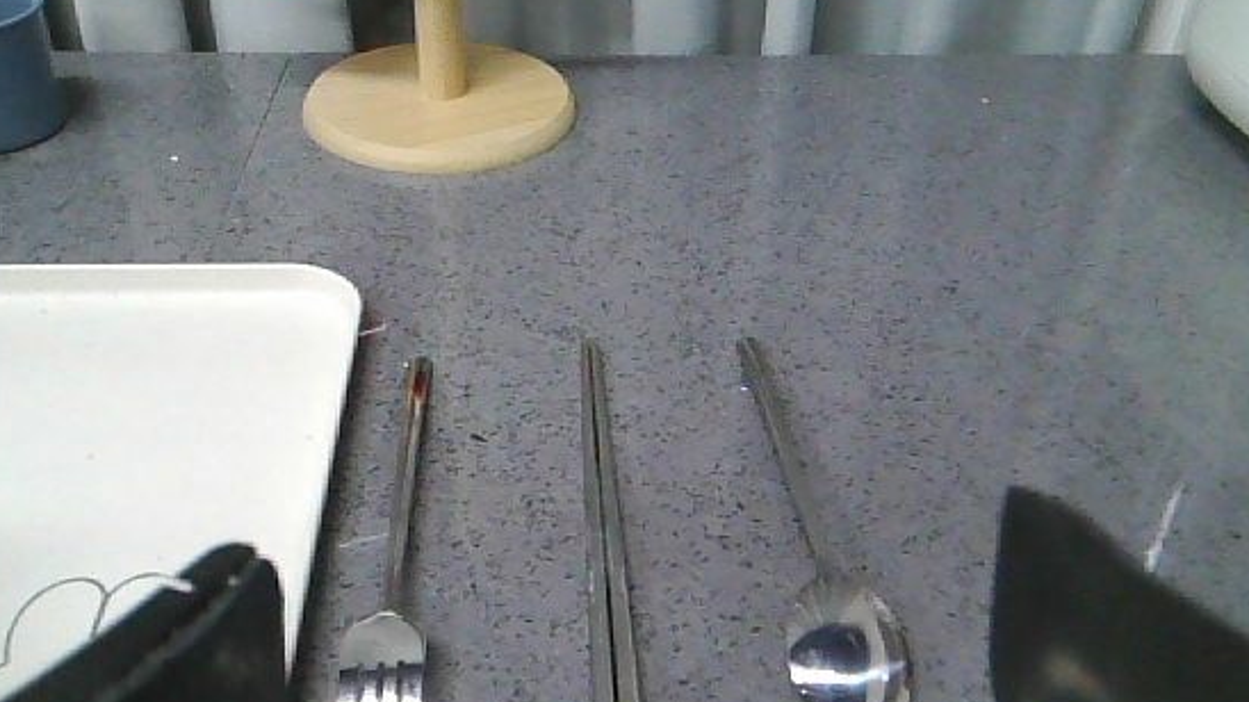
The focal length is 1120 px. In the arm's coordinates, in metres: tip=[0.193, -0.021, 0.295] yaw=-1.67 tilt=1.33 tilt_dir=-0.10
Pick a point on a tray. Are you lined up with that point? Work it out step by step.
Tray: pixel (108, 404)
Going straight down, the gripper lands: below the picture
Offset right in the picture ≈ -0.199 m
Offset up in the picture ≈ 0.250 m
Picture right, in the arm's axes = (cos(yaw), sin(yaw)) = (cos(-1.67), sin(-1.67)) = (-0.099, -0.995)
Picture up, in the arm's axes = (-sin(yaw), cos(yaw)) = (0.995, -0.099)
Move = offset right × picture right + offset up × picture up = -0.199 × (-0.099, -0.995) + 0.250 × (0.995, -0.099) = (0.268, 0.173) m
New position = tip + move = (0.193, -0.021) + (0.268, 0.173) = (0.461, 0.152) m
Length of the move = √(0.268² + 0.173²) = 0.319 m
Lined up (within 0.02 m)? 0.319 ≥ 0.02, so no
